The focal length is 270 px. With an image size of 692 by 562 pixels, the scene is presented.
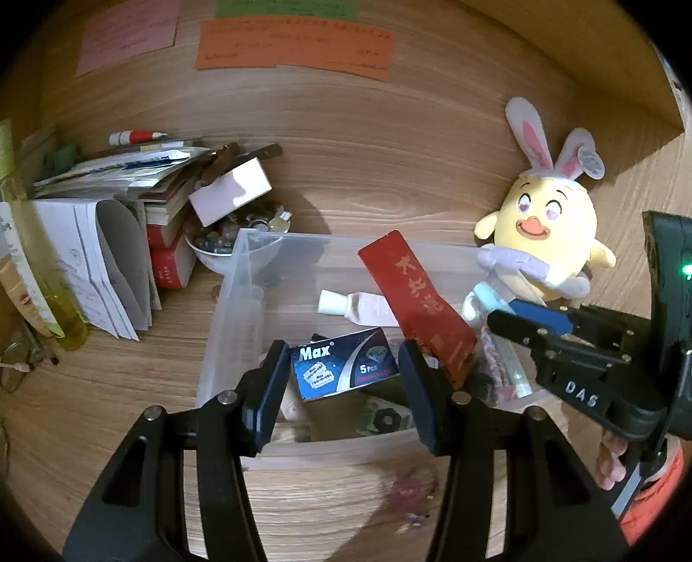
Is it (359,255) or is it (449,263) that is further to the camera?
(449,263)

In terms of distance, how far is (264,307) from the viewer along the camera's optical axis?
0.235m

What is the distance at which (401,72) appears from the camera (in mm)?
224

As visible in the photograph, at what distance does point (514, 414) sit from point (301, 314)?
199mm

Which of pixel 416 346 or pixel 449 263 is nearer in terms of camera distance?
pixel 416 346

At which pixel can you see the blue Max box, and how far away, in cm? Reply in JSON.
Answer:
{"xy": [343, 368], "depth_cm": 11.9}

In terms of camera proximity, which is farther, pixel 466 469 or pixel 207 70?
pixel 207 70

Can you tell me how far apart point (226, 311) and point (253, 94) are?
227 mm

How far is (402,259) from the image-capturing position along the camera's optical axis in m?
0.210

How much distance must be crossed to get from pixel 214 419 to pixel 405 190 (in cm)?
32.5

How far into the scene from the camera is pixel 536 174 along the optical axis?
263mm

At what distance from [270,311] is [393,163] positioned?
22.2 cm

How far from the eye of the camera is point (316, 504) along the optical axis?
0.120 metres

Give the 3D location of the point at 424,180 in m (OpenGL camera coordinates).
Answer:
(0.103, 0.129, -0.319)

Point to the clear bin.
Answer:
(225, 302)

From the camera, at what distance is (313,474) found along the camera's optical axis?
0.137m

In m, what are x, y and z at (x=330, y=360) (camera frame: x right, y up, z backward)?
(-0.007, -0.038, -0.120)

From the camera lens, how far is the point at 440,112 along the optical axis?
260mm

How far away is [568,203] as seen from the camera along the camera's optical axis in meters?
0.229
